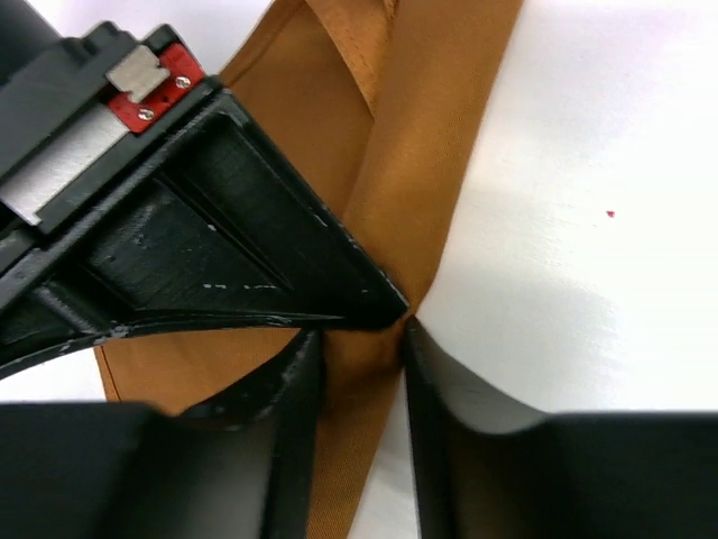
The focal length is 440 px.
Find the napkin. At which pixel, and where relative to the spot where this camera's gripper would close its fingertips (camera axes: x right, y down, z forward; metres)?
(438, 146), offset (0.026, -0.060, -0.003)

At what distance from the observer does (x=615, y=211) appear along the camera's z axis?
0.421 feet

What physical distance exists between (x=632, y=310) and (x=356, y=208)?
9.1cm

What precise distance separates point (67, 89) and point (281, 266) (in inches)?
2.41

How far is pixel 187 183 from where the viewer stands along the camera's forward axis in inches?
4.17

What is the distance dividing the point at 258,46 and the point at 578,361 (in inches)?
6.84

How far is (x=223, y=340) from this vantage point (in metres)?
0.191

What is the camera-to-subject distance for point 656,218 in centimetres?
12.4

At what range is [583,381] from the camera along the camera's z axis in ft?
0.428

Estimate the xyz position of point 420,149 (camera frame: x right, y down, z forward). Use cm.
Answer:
(1.8, -4.0, 14.7)

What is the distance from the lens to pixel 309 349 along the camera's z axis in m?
0.116

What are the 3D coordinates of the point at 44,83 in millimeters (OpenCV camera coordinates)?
(-61, -36, 83)

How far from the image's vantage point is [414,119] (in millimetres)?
147

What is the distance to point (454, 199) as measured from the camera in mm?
149

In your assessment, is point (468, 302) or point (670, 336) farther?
point (468, 302)

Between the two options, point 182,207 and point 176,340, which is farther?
point 176,340

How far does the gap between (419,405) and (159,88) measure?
0.087 meters
